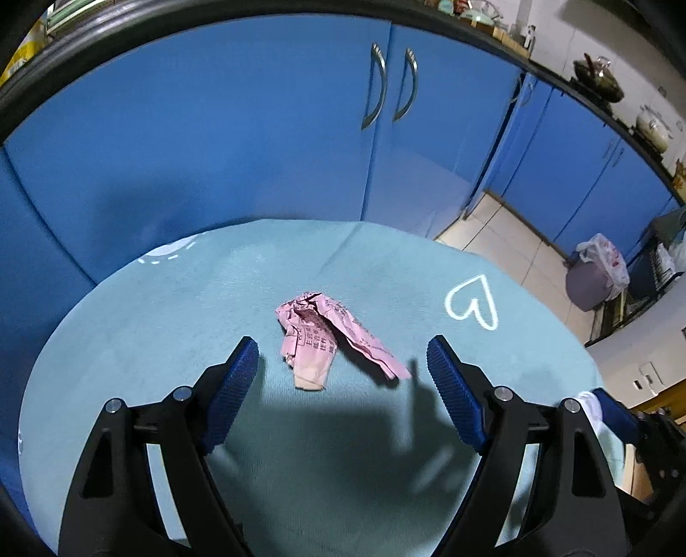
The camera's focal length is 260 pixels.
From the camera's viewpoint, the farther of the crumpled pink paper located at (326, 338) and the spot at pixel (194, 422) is the crumpled pink paper located at (326, 338).
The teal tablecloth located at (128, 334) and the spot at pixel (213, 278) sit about 8.0 cm from each other.
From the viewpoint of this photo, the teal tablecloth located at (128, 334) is 14.0 cm away.
